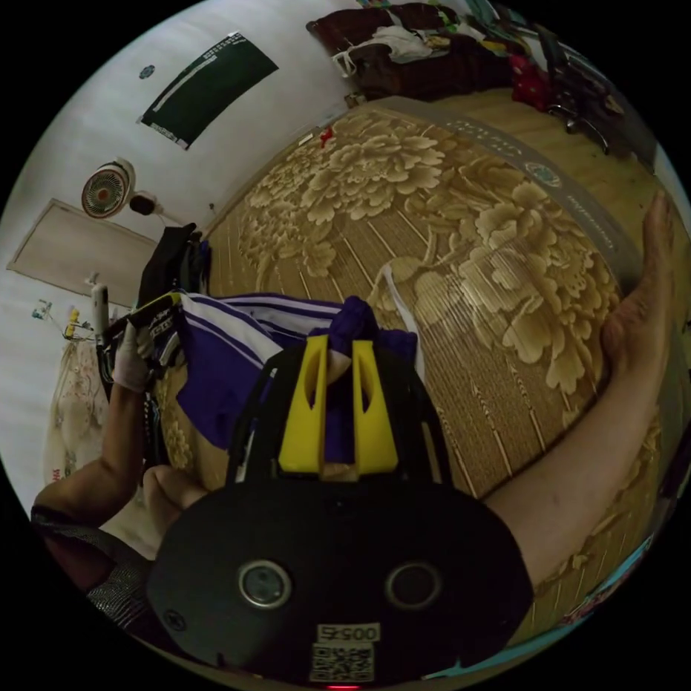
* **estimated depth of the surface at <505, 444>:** 7 inches.
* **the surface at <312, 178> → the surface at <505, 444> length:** 25 inches.
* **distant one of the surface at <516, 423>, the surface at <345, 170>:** The surface at <345, 170>.
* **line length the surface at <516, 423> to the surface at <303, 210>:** 21 inches.
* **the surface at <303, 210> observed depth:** 16 inches.
